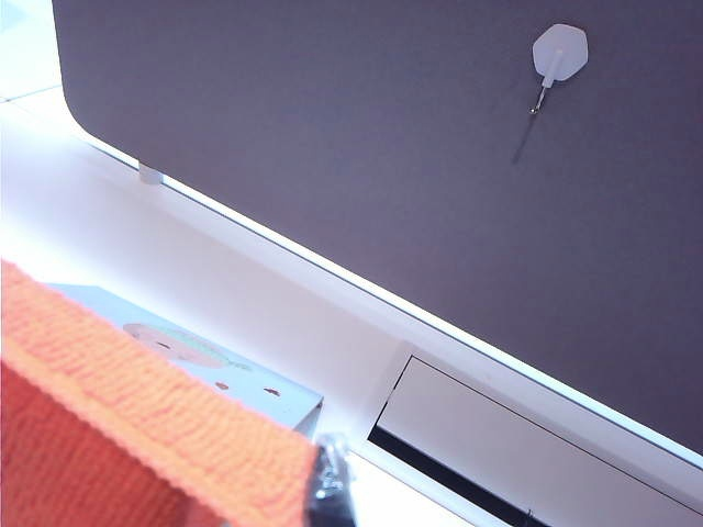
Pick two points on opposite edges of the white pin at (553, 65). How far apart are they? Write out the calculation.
True size: about 2.8 cm
Edges: (533, 45), (566, 79)
Size in the image = sqrt((566 - 533)^2 + (79 - 45)^2) = 47 px
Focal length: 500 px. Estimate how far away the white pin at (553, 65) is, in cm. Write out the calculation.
Distance = focal length * true size / size in the image = 500 * 2.8 / 47 = 29.8 cm
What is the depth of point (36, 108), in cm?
55.6
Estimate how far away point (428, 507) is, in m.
0.33
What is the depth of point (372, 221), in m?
0.41
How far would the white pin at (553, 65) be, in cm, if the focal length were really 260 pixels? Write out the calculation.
Distance = focal length * true size / size in the image = 260 * 2.8 / 47 = 15.5 cm
